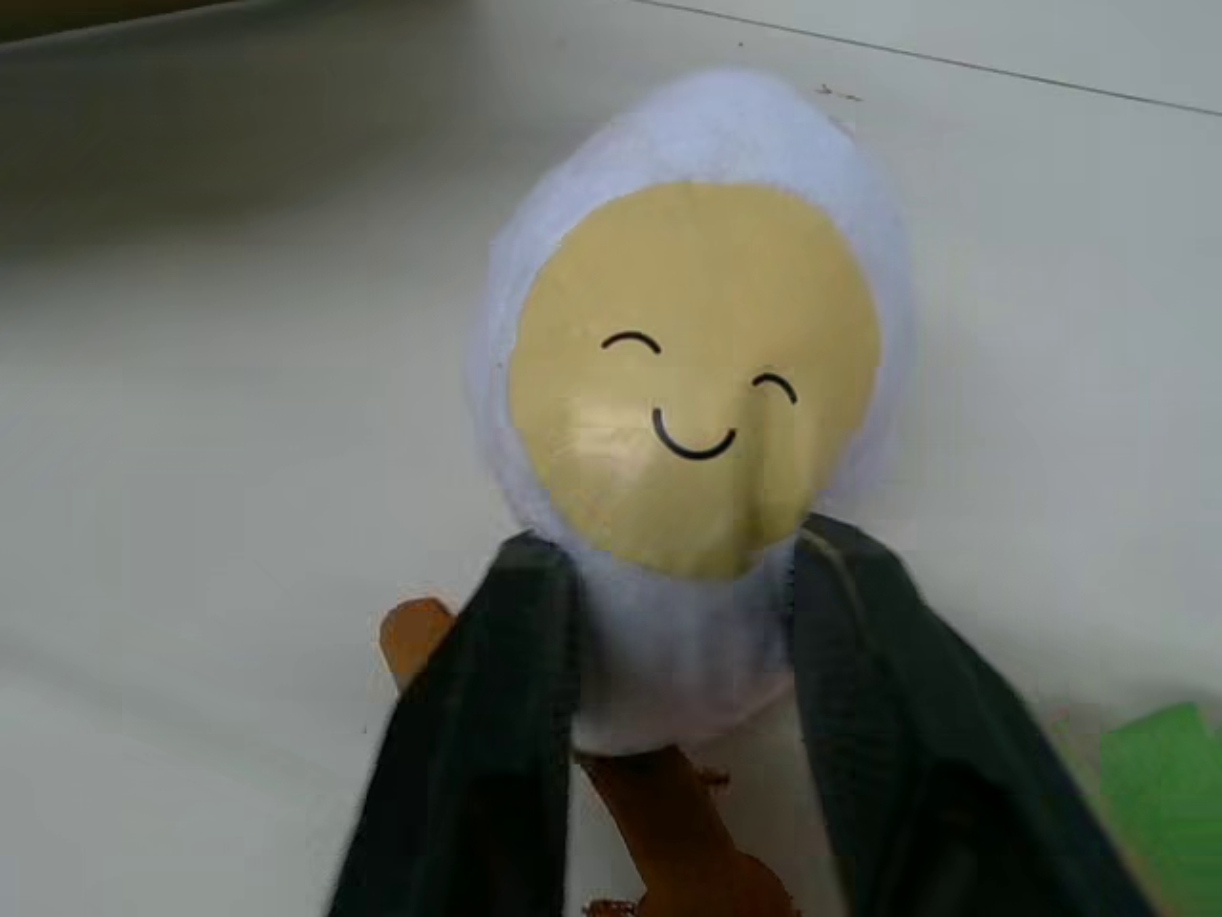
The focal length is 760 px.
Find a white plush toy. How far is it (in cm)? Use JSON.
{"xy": [690, 358], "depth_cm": 8.3}
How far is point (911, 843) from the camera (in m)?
0.064
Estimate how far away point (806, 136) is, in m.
0.098
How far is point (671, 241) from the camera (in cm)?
8.7
